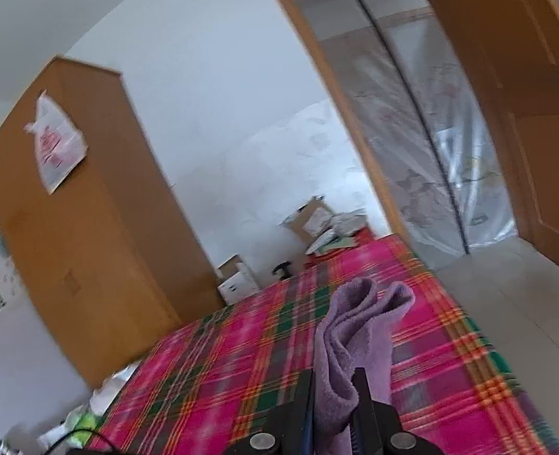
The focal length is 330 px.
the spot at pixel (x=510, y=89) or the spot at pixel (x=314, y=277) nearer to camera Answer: Looks like the spot at pixel (x=314, y=277).
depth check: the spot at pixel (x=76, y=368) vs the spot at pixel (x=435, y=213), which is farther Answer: The spot at pixel (x=435, y=213) is the farther one.
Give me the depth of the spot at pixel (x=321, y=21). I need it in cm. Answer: Around 168 cm.
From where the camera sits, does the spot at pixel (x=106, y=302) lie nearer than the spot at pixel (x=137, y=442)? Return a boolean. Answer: False
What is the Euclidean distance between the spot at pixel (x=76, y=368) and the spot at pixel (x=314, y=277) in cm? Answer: 150 cm or so.
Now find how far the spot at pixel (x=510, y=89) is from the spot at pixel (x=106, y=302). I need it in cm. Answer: Around 207 cm, point to point.
